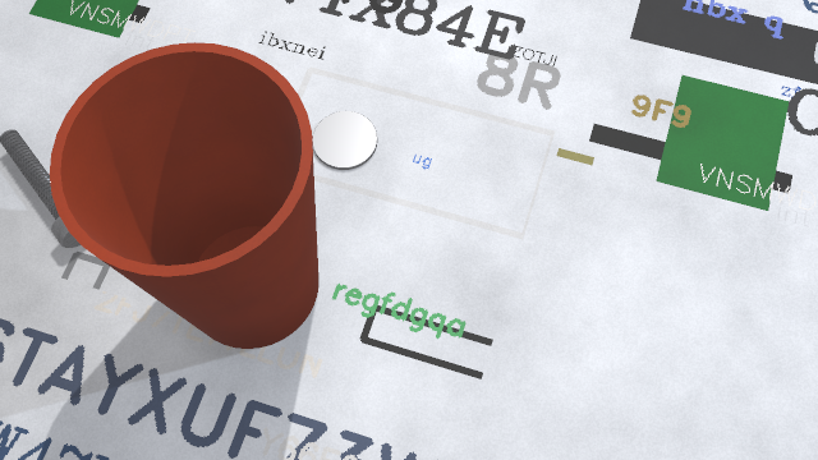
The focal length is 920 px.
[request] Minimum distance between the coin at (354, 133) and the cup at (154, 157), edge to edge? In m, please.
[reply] 0.031
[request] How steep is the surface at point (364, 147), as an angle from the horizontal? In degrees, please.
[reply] 1
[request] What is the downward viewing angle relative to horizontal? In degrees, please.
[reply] 67
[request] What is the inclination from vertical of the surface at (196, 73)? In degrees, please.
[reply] 6
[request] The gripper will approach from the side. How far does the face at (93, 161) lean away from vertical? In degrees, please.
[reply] 6
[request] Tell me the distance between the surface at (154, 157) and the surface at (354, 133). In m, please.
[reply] 0.096
